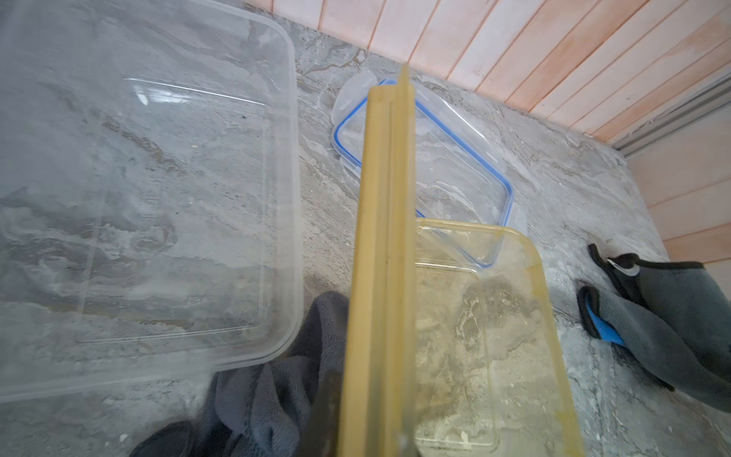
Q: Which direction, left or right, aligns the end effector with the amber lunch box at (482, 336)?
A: right
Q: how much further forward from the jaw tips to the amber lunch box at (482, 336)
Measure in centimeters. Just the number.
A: 13.0
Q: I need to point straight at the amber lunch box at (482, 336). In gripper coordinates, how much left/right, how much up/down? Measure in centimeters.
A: right: 12.8, then down: 12.1
